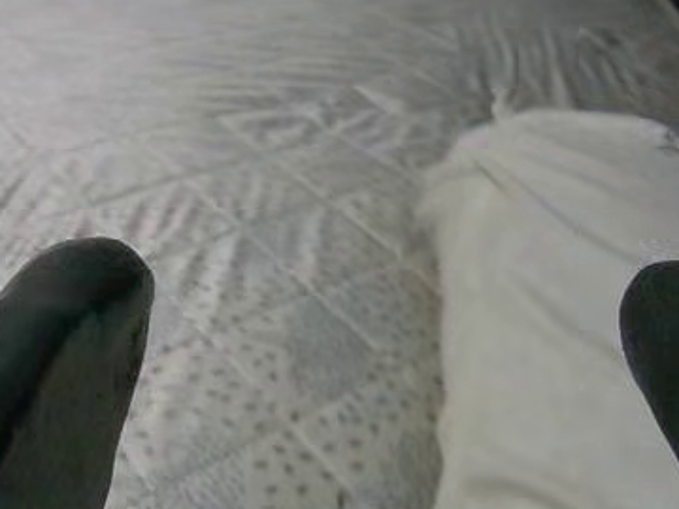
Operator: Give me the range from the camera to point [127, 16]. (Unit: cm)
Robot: 103.3cm
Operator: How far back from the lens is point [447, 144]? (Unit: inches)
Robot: 33.2in
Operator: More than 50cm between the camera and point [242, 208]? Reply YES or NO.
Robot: YES
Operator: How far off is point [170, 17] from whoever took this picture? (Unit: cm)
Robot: 104.0cm
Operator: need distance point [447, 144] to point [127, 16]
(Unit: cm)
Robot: 49.2cm
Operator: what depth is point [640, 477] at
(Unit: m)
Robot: 0.332m
